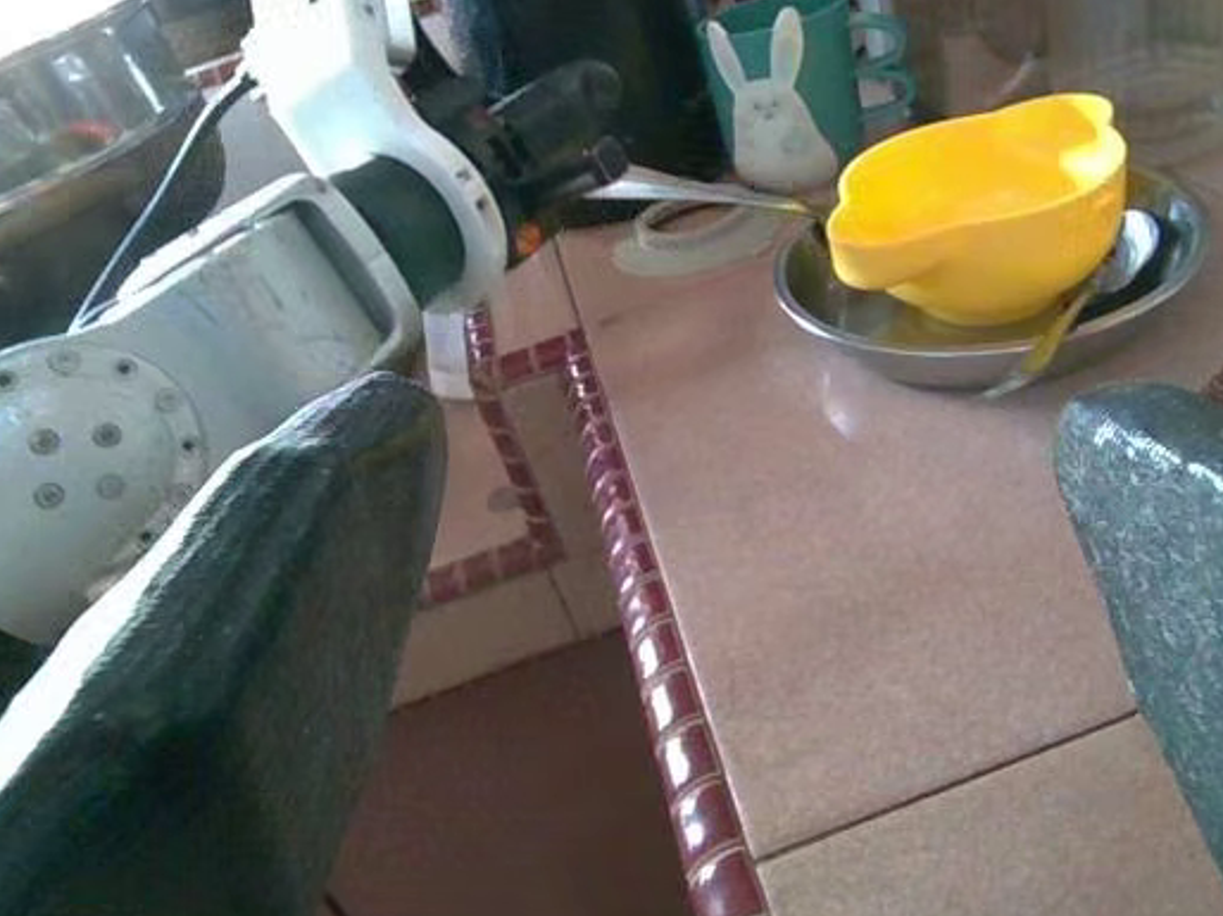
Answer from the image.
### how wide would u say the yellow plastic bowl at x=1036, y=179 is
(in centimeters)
10.3 cm

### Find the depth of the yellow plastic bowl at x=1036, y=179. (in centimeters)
37.8 cm

